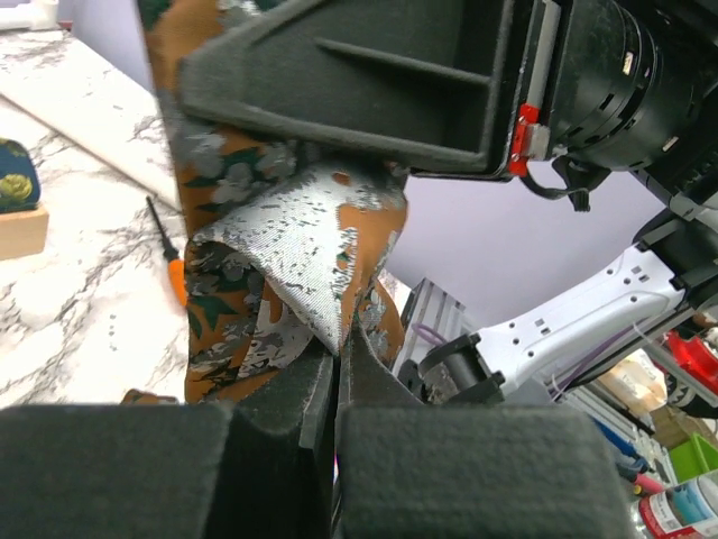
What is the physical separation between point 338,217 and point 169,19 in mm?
58

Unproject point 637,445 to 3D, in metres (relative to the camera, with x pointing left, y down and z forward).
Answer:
(-0.483, 0.299, 0.763)

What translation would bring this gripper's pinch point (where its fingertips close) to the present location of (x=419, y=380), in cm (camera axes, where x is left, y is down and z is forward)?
(-8.3, 12.3, 44.6)

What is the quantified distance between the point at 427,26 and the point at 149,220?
497 mm

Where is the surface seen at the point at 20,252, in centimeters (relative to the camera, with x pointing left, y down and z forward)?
(32.3, -2.2, 41.0)

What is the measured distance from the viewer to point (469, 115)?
0.12m

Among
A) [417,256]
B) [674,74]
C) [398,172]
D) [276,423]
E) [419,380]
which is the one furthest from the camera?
[417,256]

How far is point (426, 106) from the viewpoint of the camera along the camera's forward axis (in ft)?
0.42

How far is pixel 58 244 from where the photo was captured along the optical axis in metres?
0.45

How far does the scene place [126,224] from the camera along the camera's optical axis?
51.2 cm

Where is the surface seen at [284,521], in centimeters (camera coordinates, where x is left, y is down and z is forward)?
(1.1, 3.5, 6.3)

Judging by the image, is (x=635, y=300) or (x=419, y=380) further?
(x=419, y=380)

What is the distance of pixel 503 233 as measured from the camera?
70.0 cm

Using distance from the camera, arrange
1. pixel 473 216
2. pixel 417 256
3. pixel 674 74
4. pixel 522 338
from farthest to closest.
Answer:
pixel 417 256
pixel 473 216
pixel 522 338
pixel 674 74

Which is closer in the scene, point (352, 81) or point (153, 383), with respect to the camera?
point (352, 81)

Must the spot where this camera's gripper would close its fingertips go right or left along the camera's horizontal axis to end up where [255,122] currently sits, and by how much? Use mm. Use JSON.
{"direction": "left", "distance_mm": 19}

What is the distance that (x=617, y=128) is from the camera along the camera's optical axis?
0.563 ft

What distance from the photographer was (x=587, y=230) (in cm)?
66.3

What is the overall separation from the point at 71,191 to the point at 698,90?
571mm

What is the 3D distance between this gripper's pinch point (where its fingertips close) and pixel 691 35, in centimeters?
17.4

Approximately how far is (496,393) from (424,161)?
0.35 m

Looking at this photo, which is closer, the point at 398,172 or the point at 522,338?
the point at 398,172

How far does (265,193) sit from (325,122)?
0.080 ft

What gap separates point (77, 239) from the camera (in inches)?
18.20

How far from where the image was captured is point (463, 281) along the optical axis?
0.76m

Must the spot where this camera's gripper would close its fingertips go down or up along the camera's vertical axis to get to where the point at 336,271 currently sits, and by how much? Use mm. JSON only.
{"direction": "up", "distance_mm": 20}

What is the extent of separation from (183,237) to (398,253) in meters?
0.36
